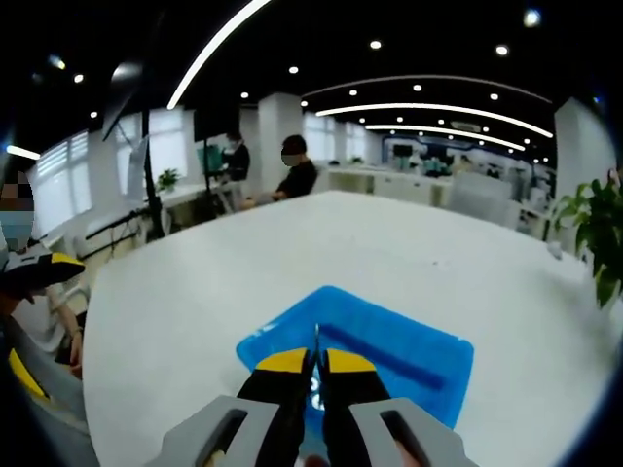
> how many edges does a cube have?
a cube has 12 edges.
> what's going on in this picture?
a gripper with yellow-tipped jaws is reaching over a white table in an open office, with people and desks in the background.
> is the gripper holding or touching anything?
it's hard to tell, since its jaws are close together and any item between them isn't clear.
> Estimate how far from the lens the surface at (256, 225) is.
Maybe 614 millimeters.
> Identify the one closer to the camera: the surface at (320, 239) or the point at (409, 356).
Closer: the point at (409, 356)
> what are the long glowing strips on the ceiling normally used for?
lighting up the room
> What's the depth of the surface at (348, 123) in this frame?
Roughly 4766 millimeters.
